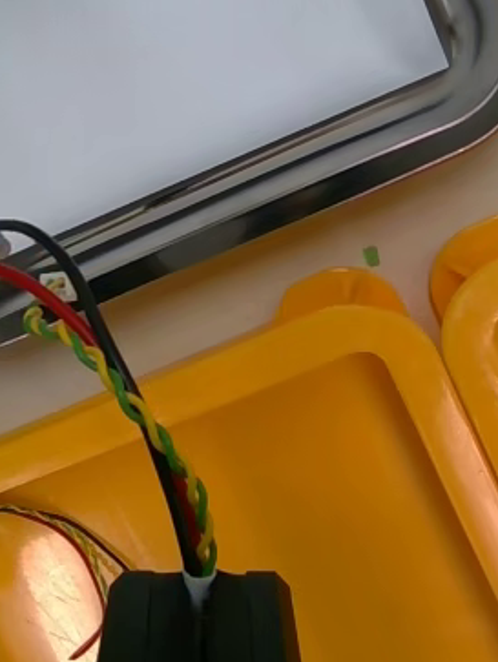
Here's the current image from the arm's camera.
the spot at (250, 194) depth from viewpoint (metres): 0.249
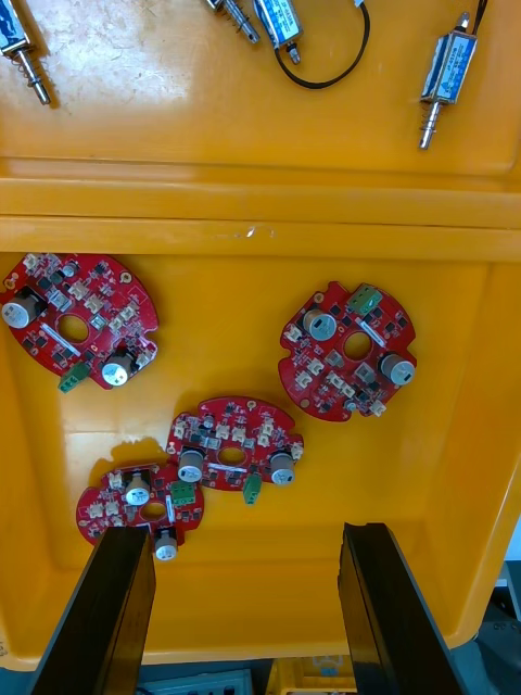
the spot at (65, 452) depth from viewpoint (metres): 0.299
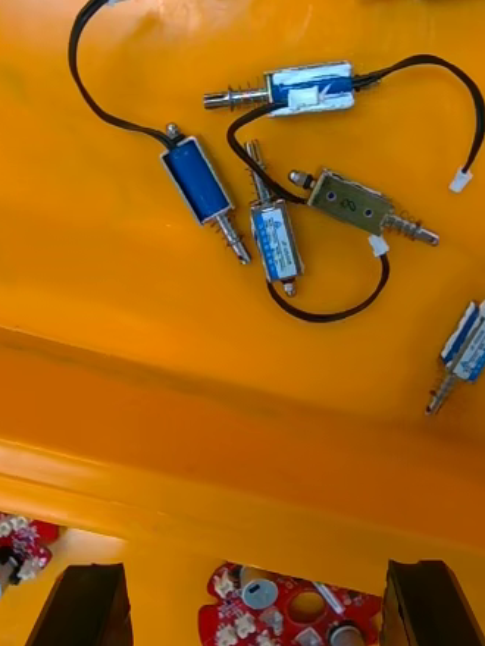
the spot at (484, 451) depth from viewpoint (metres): 0.255
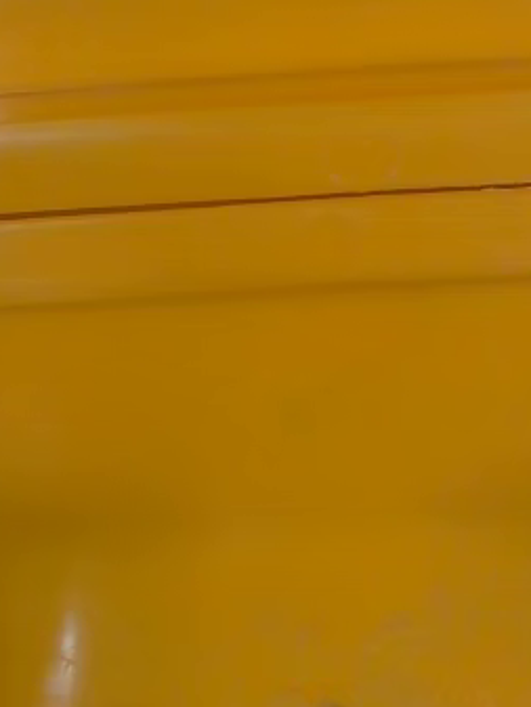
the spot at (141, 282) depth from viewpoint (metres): 0.142
